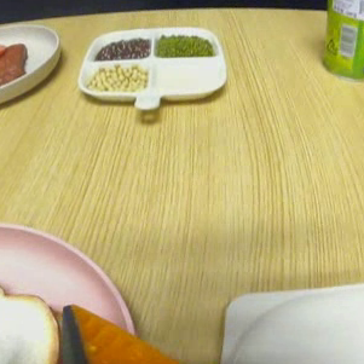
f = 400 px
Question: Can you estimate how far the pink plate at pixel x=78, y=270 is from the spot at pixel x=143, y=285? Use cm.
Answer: About 4.6 cm.

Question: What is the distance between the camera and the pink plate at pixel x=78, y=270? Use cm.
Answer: About 22.6 cm.

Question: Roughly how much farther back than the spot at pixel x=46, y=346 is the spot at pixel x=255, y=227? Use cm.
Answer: About 10.4 cm.

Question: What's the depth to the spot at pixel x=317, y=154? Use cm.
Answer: About 33.1 cm.

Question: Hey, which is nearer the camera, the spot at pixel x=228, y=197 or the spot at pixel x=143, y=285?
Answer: The spot at pixel x=143, y=285.

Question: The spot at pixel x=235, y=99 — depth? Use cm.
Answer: About 38.7 cm.

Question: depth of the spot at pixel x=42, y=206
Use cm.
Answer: About 29.8 cm.

